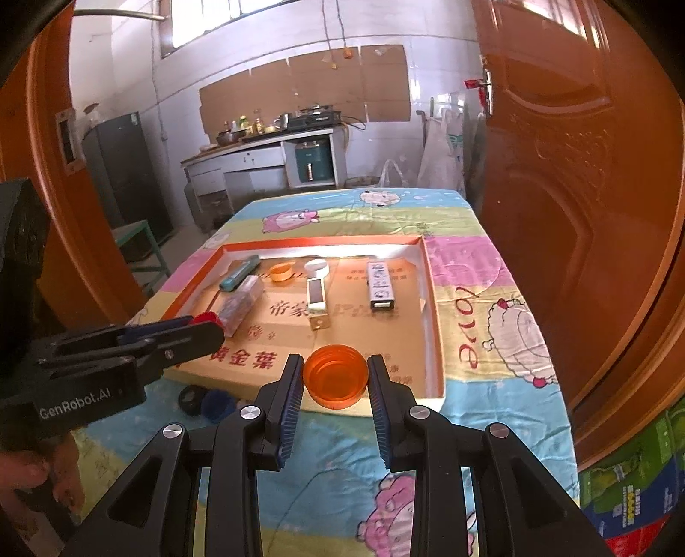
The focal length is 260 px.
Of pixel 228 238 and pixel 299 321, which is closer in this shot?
pixel 299 321

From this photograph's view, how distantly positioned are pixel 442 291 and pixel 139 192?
2859 mm

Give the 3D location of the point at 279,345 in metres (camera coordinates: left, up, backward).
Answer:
(0.057, -0.051, -0.251)

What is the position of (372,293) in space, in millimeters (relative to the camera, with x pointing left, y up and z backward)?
(-36, 0, -272)

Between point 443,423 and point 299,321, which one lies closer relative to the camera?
point 443,423

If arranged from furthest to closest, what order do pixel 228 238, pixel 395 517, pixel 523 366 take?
pixel 228 238, pixel 523 366, pixel 395 517

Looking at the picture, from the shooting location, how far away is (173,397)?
214mm

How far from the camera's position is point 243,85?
5.243 ft

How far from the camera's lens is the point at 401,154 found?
5.941 ft

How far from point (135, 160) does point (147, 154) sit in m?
0.19

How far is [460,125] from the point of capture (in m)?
1.08

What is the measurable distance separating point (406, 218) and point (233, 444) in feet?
1.48

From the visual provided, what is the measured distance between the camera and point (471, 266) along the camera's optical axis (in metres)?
0.32

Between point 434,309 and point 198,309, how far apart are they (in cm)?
27.8

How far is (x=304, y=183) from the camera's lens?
171.2cm

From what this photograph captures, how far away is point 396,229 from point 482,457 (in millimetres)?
393

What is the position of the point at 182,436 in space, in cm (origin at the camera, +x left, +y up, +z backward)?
(4.7, -4.3, -6.1)

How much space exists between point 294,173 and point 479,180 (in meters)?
1.20

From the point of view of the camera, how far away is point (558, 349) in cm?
45.0

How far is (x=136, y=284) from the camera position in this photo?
0.34 meters

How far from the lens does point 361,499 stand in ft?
0.45

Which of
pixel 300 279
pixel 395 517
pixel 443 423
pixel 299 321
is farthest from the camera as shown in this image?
pixel 300 279

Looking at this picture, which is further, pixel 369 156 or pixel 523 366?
pixel 369 156
